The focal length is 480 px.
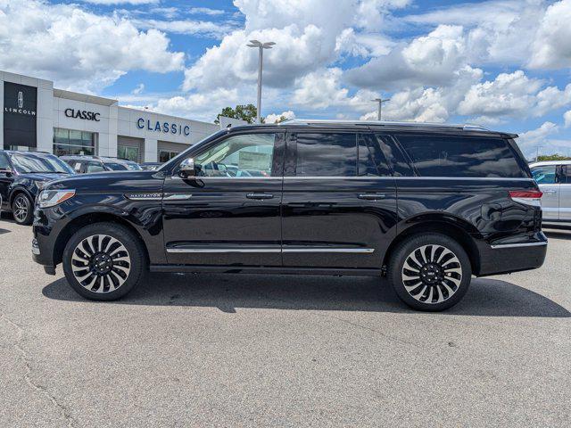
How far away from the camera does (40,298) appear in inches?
196

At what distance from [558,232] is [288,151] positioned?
403 inches

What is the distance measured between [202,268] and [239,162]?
3.80 feet

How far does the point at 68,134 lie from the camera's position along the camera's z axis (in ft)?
111

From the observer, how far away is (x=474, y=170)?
488cm

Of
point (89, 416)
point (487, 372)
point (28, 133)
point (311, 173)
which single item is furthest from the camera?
point (28, 133)

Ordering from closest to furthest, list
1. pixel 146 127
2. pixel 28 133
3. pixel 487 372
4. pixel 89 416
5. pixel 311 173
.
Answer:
1. pixel 89 416
2. pixel 487 372
3. pixel 311 173
4. pixel 28 133
5. pixel 146 127

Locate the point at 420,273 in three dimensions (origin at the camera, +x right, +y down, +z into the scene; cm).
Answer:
(136, 60, 479)

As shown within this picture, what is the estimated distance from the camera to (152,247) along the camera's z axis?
4.86m

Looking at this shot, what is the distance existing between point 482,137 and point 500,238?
1052 millimetres

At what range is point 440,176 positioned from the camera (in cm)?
486

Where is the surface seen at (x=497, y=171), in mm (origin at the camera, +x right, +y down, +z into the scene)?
(2170, -434, 4887)

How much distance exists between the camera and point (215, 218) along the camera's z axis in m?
4.78

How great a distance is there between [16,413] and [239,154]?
3051mm

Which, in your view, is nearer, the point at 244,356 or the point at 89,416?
the point at 89,416

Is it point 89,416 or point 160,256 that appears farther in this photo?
point 160,256

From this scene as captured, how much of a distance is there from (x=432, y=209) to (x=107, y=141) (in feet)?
116

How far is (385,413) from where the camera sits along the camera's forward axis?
2.85 metres

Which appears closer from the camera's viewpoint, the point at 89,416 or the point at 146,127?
the point at 89,416

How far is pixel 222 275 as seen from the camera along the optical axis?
6.27 meters

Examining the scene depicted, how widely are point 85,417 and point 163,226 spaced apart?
234 cm

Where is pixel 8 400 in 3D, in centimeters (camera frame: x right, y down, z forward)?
(-166, 112, 287)

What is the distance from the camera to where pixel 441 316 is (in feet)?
15.6
